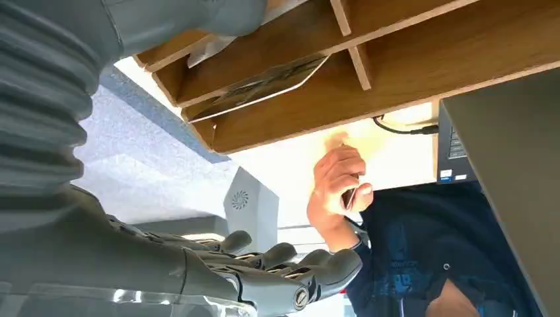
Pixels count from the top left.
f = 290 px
Seen from the camera, of the spot at pixel (267,135) and the spot at pixel (214,222) the further one is the spot at pixel (214,222).
Between the spot at pixel (297,22) and the spot at pixel (454,78), the more distant from the lens is the spot at pixel (297,22).
The segment joining the spot at pixel (189,160) and the spot at pixel (272,80) has a length of 86.0 inches.
In the real scene, the spot at pixel (454,78) and the spot at pixel (297,22) are separated by 3.0 inches, point to point.
